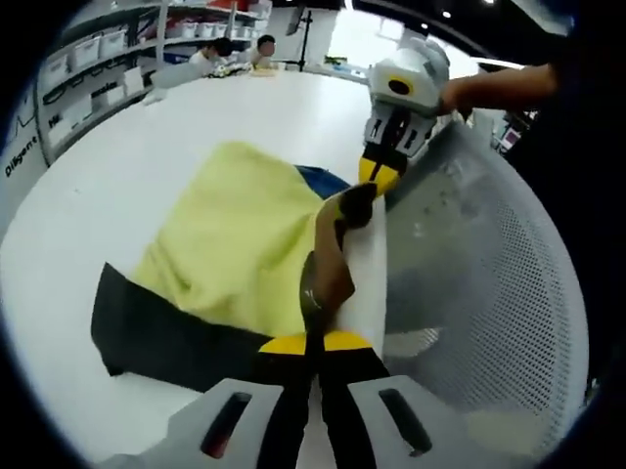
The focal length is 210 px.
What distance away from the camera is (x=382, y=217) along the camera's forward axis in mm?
279

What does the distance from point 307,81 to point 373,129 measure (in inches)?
46.59

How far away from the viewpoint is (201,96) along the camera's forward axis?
0.609 meters

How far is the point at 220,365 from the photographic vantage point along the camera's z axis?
12.4cm

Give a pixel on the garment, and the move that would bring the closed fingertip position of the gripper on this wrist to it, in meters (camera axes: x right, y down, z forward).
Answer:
(235, 244), offset (-0.078, -0.040, 0.069)

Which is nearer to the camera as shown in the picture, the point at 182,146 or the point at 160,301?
the point at 160,301

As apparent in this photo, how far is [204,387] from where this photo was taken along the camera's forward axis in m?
0.109

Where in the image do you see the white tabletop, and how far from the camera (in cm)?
(146, 156), 28.7 cm

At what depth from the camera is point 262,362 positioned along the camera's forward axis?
0.071 m

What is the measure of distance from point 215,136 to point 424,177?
0.397 meters

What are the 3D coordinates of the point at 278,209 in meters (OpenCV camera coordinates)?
(-0.045, -0.028, 0.238)

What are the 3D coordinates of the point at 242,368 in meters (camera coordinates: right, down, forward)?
(-0.057, 0.103, 0.127)

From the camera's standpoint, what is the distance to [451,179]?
0.217m

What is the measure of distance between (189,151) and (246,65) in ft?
4.438

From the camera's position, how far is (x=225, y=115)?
1.471 ft

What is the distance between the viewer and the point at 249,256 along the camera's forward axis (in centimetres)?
18.6

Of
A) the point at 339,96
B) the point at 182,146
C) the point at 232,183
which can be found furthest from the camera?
the point at 339,96

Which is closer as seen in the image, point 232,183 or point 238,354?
point 238,354

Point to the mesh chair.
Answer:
(489, 274)

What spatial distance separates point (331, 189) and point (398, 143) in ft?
0.360
